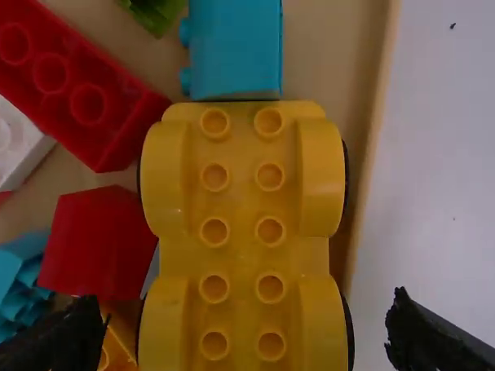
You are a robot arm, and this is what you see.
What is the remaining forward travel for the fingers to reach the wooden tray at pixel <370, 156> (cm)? 3.2 cm
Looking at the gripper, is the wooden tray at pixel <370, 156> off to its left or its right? right
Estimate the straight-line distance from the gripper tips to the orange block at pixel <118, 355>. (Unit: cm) 5.1 cm
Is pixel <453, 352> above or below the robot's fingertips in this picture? below
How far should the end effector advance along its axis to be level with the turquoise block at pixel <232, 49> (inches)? 1.1 in
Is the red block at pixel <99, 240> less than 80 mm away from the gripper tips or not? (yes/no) yes
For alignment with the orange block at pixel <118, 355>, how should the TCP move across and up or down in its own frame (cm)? 4.4 cm to the left and 2.6 cm down
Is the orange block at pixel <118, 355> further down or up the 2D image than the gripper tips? down
